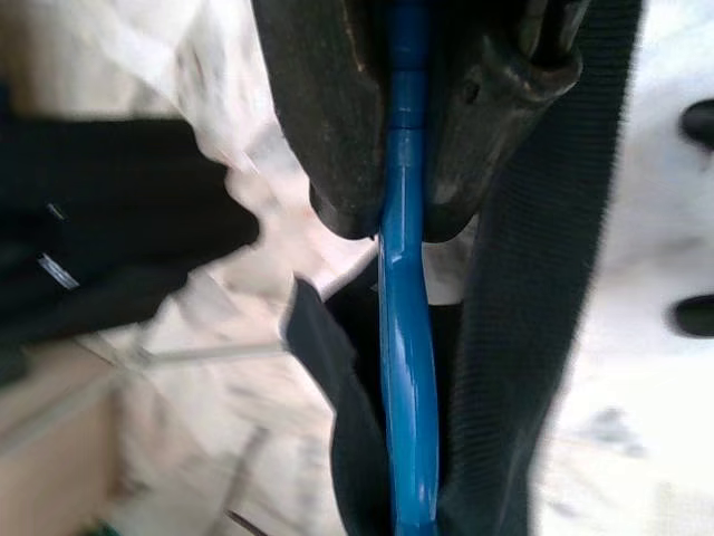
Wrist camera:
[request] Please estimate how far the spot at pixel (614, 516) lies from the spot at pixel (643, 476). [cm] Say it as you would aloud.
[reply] eleven centimetres
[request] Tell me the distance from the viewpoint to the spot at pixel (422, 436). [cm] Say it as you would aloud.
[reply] eight centimetres
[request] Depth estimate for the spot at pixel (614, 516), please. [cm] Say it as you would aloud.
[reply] eighty-six centimetres
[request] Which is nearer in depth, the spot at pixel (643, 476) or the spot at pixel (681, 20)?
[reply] the spot at pixel (681, 20)
